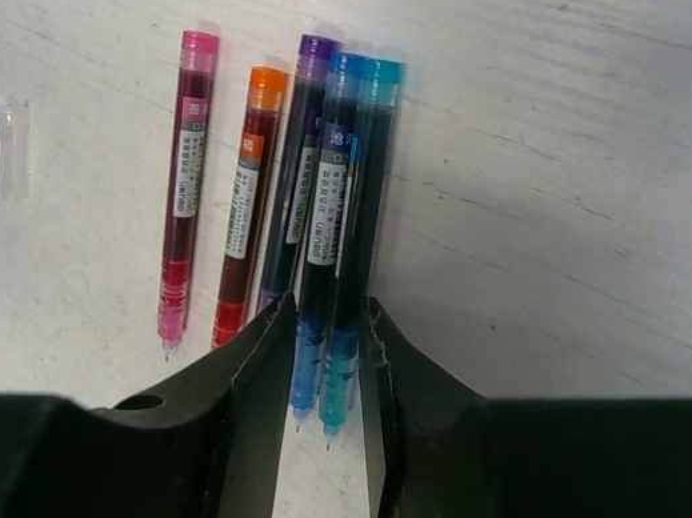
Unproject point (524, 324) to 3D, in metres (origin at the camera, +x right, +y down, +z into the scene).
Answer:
(0.046, 0.017, 0.135)

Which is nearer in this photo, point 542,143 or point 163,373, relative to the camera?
point 542,143

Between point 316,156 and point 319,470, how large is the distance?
0.370 feet

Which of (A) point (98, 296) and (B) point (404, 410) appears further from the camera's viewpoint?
(A) point (98, 296)

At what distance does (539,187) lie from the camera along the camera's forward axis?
12.3 cm

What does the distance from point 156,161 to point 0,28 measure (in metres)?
0.097

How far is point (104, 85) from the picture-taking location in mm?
188

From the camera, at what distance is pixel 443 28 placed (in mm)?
124

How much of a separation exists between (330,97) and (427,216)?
0.040m

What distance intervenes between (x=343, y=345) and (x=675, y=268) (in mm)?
89

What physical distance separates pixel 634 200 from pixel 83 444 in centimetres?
11.5

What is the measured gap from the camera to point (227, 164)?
6.67 inches

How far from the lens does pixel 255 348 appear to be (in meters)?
0.103

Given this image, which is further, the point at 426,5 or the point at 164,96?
the point at 164,96

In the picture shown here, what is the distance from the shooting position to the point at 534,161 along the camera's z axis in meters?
0.122

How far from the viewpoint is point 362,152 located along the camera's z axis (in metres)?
0.137

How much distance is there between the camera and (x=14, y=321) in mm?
272

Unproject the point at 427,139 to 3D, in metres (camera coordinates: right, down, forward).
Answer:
(0.021, -0.031, 0.133)

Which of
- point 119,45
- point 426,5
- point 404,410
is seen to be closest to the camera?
point 404,410

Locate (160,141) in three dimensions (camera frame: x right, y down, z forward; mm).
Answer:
(-65, -41, 182)

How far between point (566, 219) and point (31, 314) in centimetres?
25.4

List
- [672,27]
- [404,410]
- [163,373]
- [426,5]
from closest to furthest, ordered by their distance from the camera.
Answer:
[404,410] < [672,27] < [426,5] < [163,373]

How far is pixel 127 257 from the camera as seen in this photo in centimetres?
20.9
